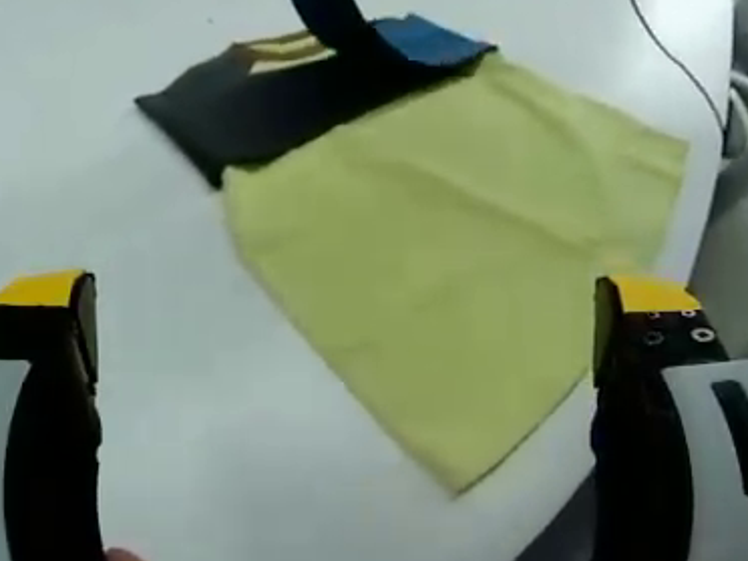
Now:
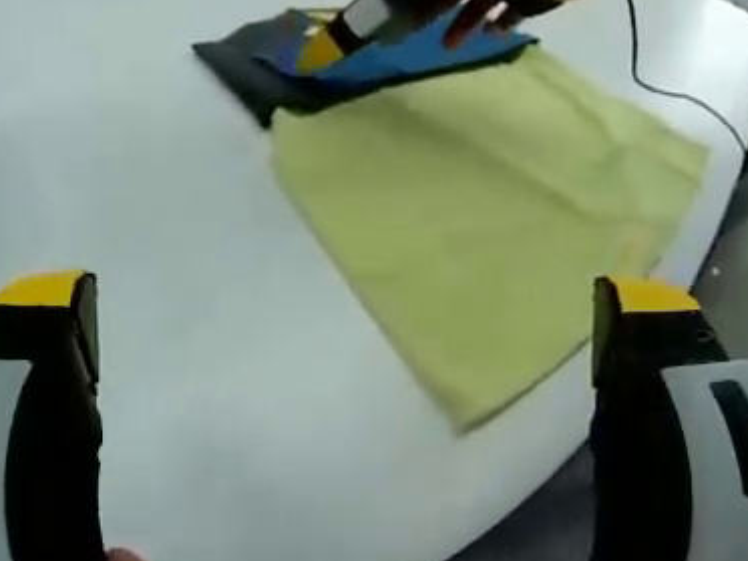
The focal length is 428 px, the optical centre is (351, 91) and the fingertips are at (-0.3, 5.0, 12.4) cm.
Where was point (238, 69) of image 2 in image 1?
[185, 122]
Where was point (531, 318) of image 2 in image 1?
[516, 368]
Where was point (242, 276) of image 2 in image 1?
[213, 361]
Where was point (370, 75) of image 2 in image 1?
[323, 110]
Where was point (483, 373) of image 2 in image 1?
[471, 432]
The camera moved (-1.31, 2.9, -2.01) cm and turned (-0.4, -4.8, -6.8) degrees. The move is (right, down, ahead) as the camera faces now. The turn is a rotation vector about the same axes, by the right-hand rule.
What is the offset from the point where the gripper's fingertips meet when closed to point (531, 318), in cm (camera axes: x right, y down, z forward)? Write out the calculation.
Same point in image 1: (516, 368)
Lens distortion: too large to triangulate
Estimated depth ~ 18.1 cm
Right of the camera ~ 9.1 cm
Down from the camera ~ 11.5 cm
Offset = (right, down, depth) - fingertips = (9.1, 11.5, 18.1) - (-0.3, 5.0, 12.4) = (9.4, 6.5, 5.7) cm
Is that point where the fingertips would close? no
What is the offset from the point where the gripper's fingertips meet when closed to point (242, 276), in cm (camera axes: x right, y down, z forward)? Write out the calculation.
Same point in image 1: (213, 361)
Lens distortion: too large to triangulate
Estimated depth ~ 19.5 cm
Right of the camera ~ -5.5 cm
Down from the camera ~ 9.3 cm
Offset = (right, down, depth) - fingertips = (-5.5, 9.3, 19.5) - (-0.3, 5.0, 12.4) = (-5.2, 4.3, 7.1) cm
Is that point where the fingertips would close? no
